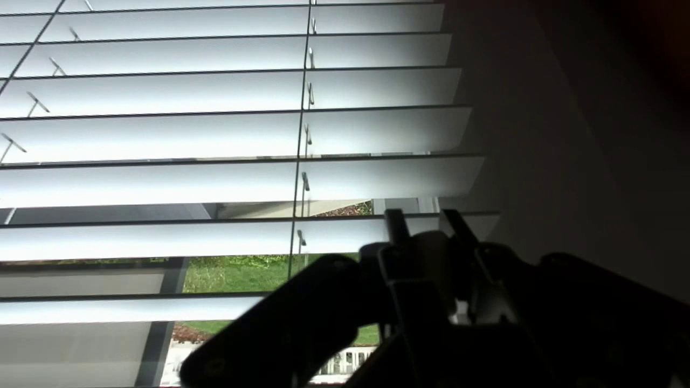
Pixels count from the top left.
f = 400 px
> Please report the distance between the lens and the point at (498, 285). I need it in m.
~0.103 meters
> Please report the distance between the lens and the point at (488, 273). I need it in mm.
~116 millimeters
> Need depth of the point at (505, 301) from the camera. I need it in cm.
~9.8 centimeters
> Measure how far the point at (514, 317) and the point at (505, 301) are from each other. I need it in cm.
~0.6 centimeters
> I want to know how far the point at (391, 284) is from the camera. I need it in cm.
~10.3 centimeters
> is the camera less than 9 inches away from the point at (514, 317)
Yes
